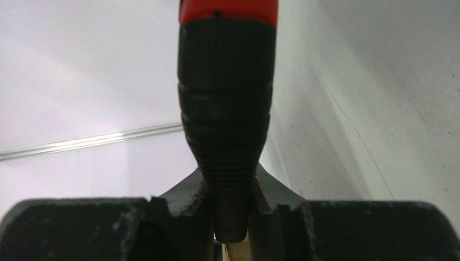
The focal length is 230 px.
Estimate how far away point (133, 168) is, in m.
0.888
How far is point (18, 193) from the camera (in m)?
0.823
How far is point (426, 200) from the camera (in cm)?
13.2
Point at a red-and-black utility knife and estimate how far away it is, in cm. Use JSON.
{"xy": [227, 39], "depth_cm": 5.4}
